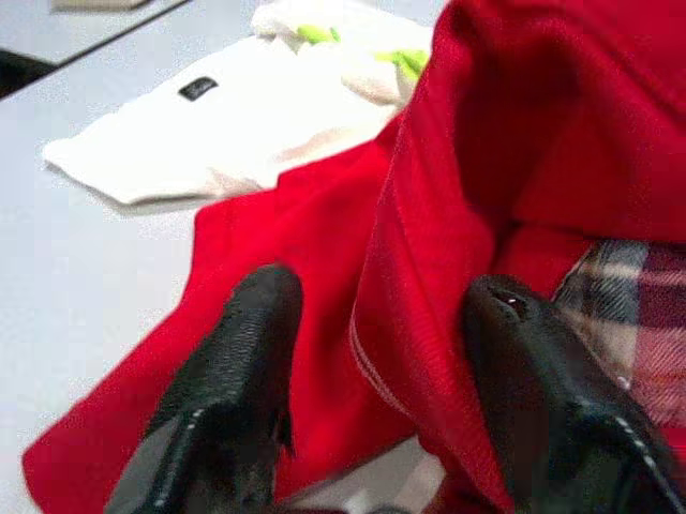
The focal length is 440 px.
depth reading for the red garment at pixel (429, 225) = 3.8 inches
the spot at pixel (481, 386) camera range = 3.3 inches
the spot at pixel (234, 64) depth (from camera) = 12.9 inches
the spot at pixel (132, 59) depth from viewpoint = 14.3 inches
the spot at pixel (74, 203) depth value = 9.7 inches
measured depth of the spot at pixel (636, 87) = 3.0 inches
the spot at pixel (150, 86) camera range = 13.0 inches
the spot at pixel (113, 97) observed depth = 12.7 inches
